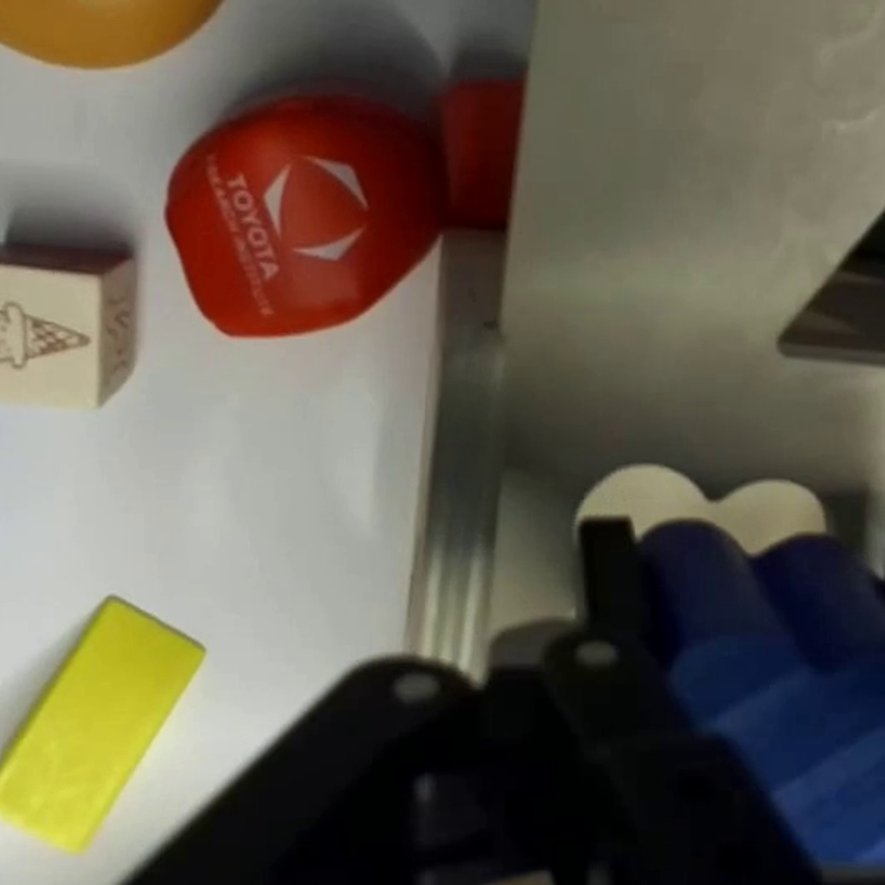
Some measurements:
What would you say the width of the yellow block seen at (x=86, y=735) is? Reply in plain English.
1.1 inches, roughly.
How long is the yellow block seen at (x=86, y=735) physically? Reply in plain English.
Looks like 2.3 inches.
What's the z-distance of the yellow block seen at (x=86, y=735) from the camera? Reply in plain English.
Somewhere near 12.0 inches.
